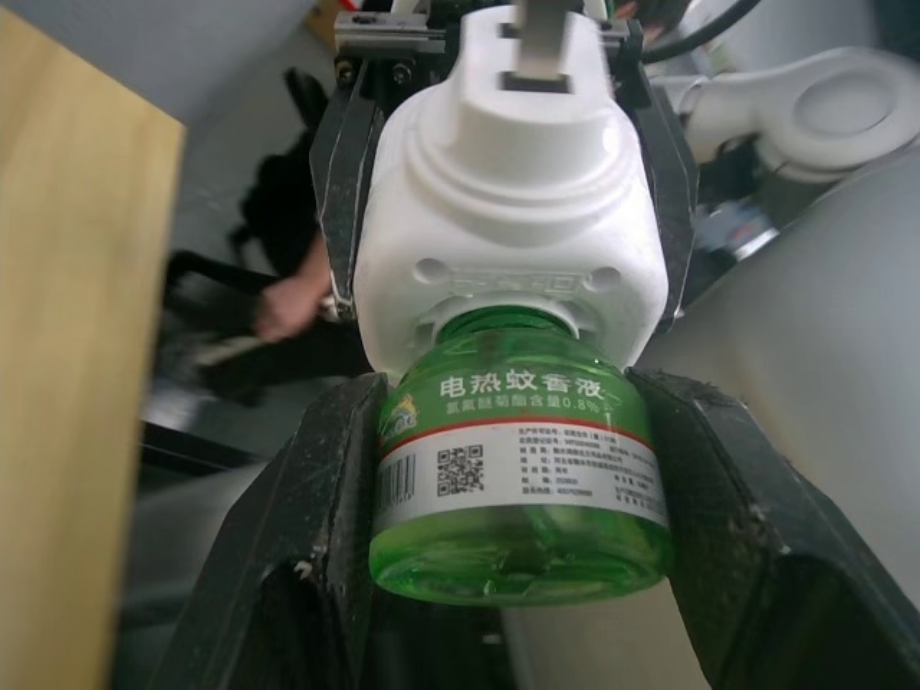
Prompt: The green liquid bottle — how wide is it in reality? [inches]
Response: ~1.4 inches

Prompt: How far from the camera would you say the green liquid bottle is? [inches]
Response: ~2.6 inches

